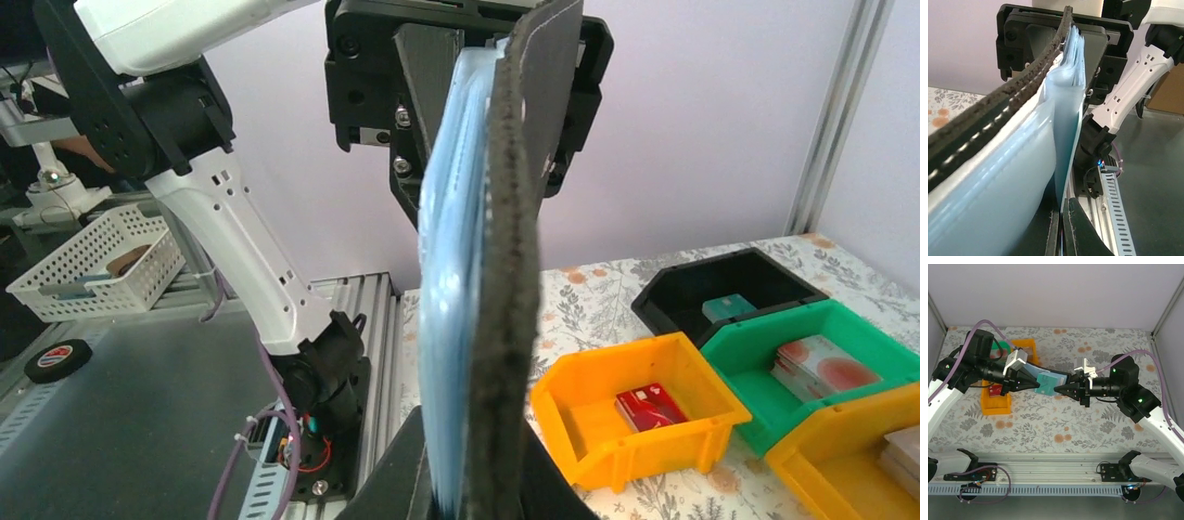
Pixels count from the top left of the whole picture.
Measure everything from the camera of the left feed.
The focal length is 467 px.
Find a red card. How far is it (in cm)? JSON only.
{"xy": [652, 407], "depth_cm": 50.3}
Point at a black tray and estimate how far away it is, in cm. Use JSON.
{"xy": [695, 286], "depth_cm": 62.9}
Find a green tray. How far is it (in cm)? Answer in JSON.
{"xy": [857, 330], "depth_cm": 49.6}
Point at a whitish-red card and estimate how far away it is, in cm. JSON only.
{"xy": [819, 361], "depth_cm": 50.2}
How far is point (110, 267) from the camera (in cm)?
90.8
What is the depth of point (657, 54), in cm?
64.4
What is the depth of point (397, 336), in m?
0.682
